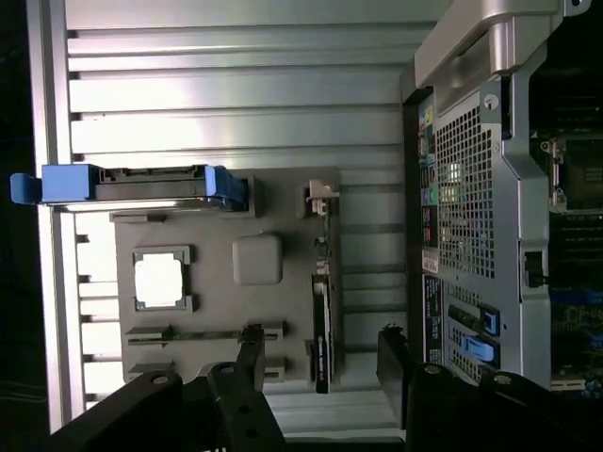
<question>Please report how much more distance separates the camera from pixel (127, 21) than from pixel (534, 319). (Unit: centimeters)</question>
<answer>approximately 15.9 cm</answer>
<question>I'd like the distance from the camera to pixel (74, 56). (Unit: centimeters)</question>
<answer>approximately 36.2 cm</answer>
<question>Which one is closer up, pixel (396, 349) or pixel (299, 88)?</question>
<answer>pixel (396, 349)</answer>
